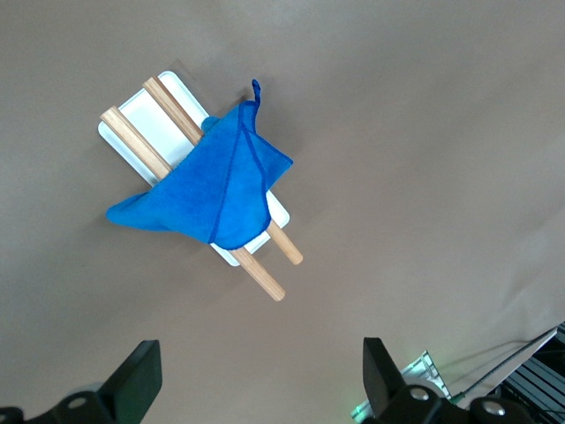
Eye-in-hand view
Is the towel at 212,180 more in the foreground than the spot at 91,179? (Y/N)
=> Y
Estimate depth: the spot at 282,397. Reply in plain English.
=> 57.4cm, roughly.
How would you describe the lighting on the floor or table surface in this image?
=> The lighting is soft and somewhat uneven, with faint, diffuse shadows on the surface.
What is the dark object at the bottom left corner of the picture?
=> A black gripper finger
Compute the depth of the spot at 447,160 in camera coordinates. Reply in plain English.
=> 55.0cm from the camera.
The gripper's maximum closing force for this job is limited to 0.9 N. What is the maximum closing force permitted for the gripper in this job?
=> The maximum permitted closing force is 0.9 N.
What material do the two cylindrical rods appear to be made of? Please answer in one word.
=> Wood
